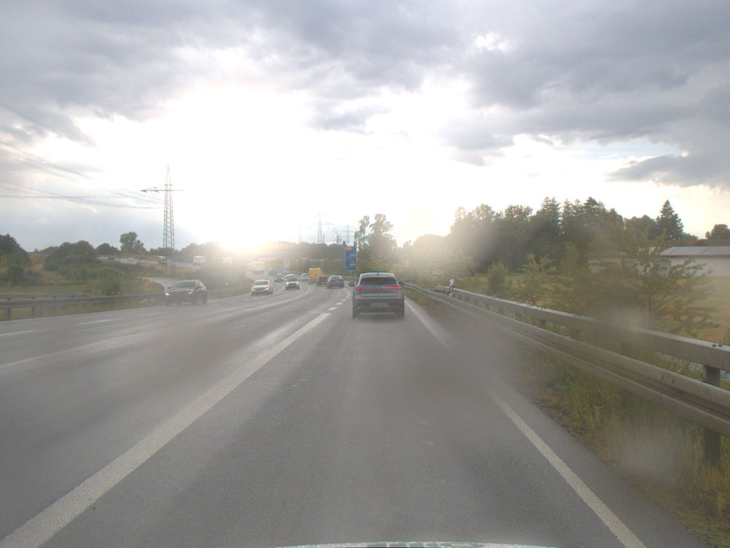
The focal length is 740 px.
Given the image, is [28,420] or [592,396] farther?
[592,396]

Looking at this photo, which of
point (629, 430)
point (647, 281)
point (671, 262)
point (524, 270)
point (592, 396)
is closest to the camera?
point (629, 430)

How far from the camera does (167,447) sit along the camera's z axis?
643 centimetres

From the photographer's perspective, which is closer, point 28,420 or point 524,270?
point 28,420

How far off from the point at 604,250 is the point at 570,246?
979 cm

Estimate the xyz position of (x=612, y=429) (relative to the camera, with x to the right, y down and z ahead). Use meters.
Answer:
(2.33, 1.39, 6.88)

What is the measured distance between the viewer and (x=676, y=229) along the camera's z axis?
2957 cm

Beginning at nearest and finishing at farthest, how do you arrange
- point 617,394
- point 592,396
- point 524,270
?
1. point 617,394
2. point 592,396
3. point 524,270

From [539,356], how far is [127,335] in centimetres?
1101

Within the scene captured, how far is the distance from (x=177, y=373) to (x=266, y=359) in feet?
6.87

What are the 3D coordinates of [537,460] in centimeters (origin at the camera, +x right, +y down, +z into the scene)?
(137, 142, 585)

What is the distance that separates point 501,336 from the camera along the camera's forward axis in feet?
44.4

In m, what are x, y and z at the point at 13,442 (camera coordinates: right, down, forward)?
(-3.08, 1.41, 6.57)

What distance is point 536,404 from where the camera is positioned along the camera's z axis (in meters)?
8.36

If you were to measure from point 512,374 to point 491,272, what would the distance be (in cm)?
5226

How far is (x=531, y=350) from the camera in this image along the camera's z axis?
1283 centimetres

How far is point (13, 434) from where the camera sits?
279 inches

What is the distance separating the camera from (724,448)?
582cm

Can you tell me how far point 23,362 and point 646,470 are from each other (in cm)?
1075

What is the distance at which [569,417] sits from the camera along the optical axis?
791 cm

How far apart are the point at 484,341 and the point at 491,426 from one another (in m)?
8.74

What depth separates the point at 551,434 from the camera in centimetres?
693
